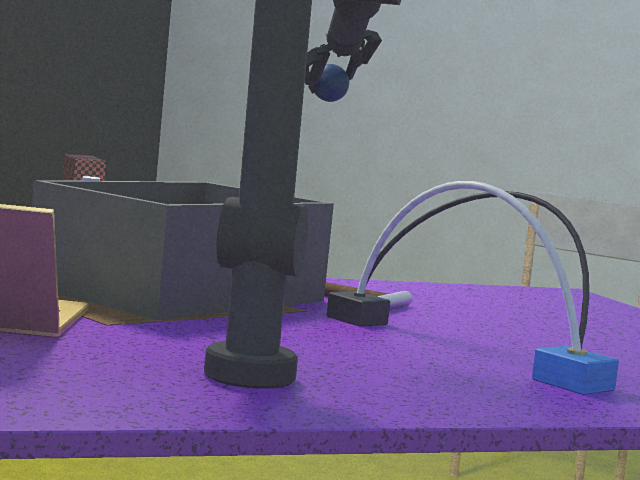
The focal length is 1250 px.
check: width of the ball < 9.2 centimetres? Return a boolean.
true
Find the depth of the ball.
approximately 185 centimetres
